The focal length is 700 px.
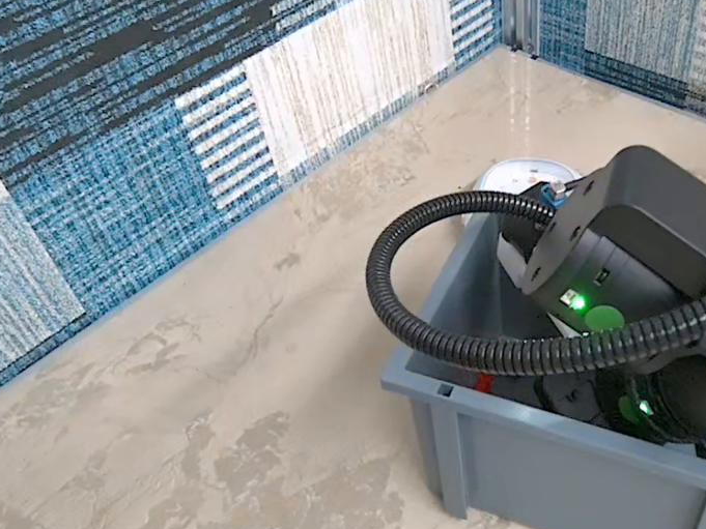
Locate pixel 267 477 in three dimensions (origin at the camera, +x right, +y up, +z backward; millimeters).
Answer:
(-54, -133, -461)

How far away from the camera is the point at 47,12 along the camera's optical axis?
537 mm

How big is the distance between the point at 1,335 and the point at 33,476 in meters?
0.13

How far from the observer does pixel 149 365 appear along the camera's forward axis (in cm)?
55.4

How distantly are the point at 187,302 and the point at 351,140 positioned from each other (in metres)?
0.26

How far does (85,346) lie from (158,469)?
0.14m

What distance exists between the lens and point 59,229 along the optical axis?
59.1 centimetres

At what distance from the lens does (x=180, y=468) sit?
18.93 inches

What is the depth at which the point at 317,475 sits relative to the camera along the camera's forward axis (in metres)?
0.45

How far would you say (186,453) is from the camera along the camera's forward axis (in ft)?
1.60

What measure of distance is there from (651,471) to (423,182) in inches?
16.21

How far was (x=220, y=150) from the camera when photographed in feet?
2.17

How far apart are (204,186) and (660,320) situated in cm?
50.2

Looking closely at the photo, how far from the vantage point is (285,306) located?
57.3 cm

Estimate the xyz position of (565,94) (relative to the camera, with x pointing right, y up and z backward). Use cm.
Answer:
(22.3, 16.3, -71.8)

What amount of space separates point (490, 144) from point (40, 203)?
386 mm

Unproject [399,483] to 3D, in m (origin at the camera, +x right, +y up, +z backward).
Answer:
(0.031, -0.133, -0.436)

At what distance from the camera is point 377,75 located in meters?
0.74
